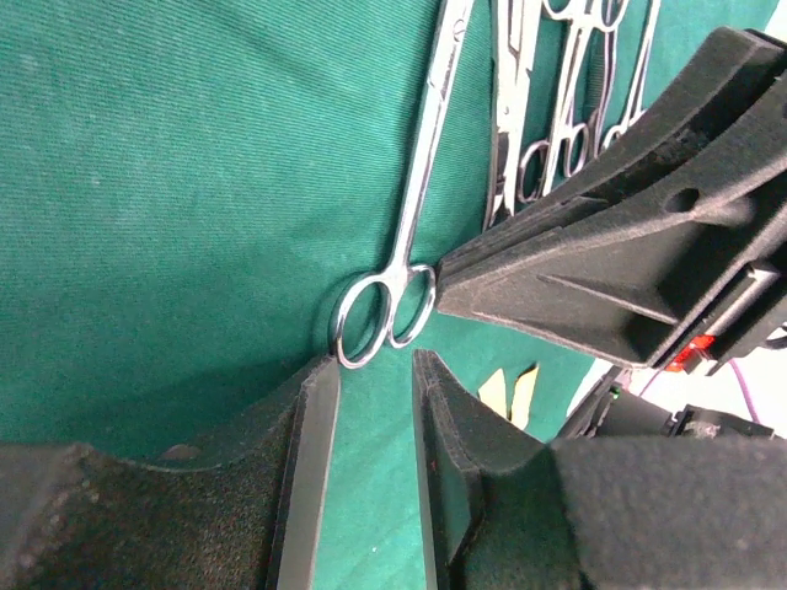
Q: With x increasing to the right across the image, is the x-coordinate of the thin silver instrument @ (518, 43) less than that of the scissors @ (397, 275)?
A: No
Q: Sorting by position in the frame with the highest in the image listed first, which of the scissors @ (397, 275) or the thin silver instrument @ (518, 43) comes first?
A: The thin silver instrument
Q: If the image were cropped to keep only x >= width / 2, would the thin silver instrument @ (518, 43) be cut out?
A: No
